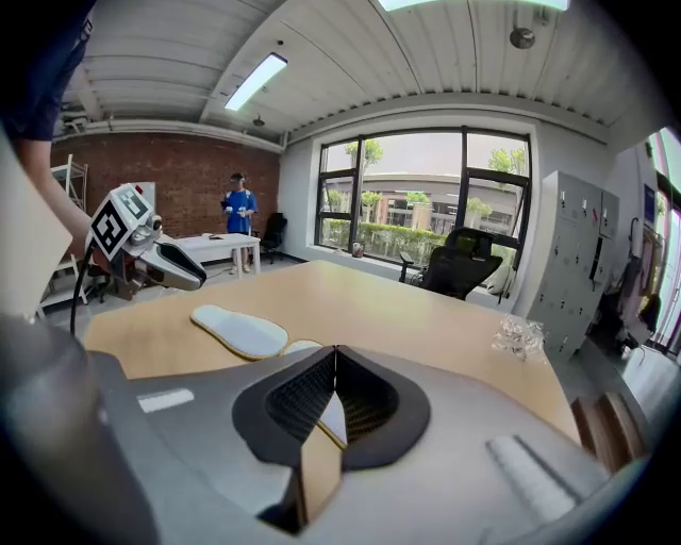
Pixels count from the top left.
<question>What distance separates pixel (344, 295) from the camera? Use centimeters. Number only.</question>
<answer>52.7</answer>
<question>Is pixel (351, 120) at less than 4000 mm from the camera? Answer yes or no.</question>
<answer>yes</answer>
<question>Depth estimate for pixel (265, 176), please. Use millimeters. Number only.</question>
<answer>3094</answer>
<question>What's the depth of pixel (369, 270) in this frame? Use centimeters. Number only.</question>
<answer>245.7</answer>
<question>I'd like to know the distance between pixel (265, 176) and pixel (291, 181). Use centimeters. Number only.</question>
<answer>61.9</answer>
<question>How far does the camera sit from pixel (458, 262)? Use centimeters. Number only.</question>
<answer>81.9</answer>
